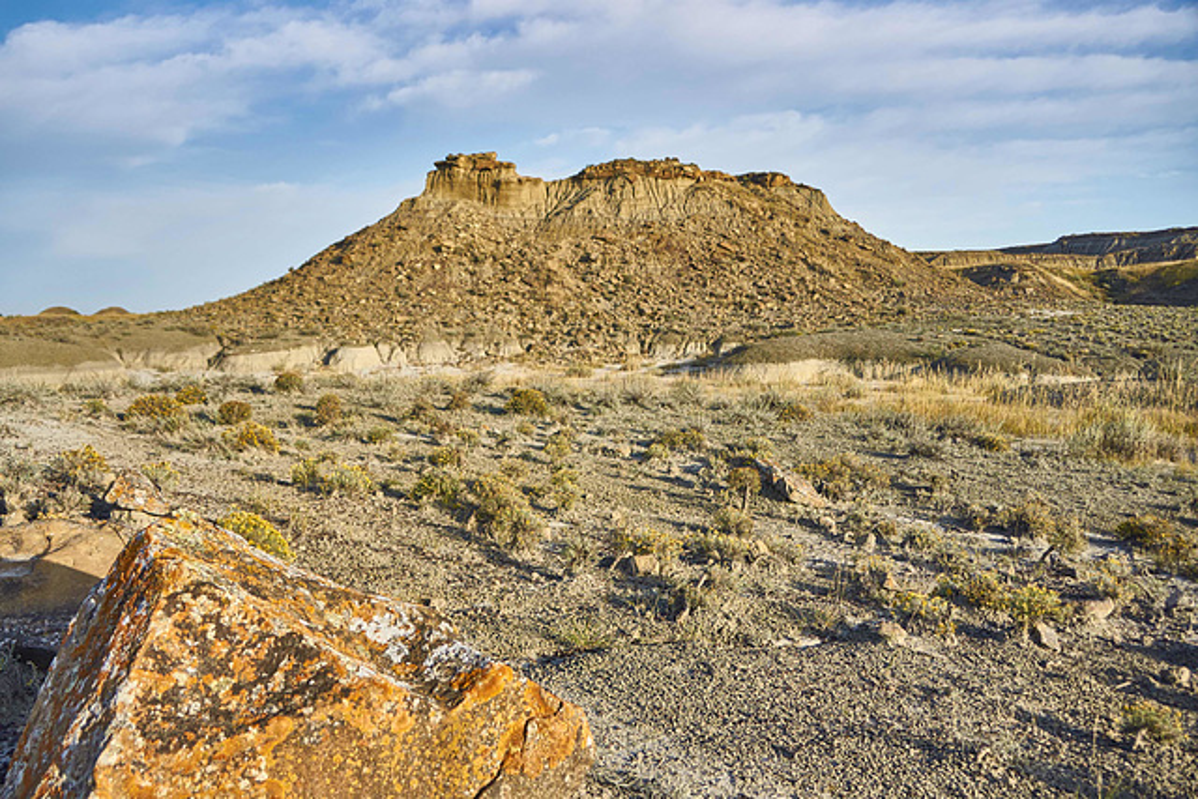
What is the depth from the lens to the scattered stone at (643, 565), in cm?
621.9
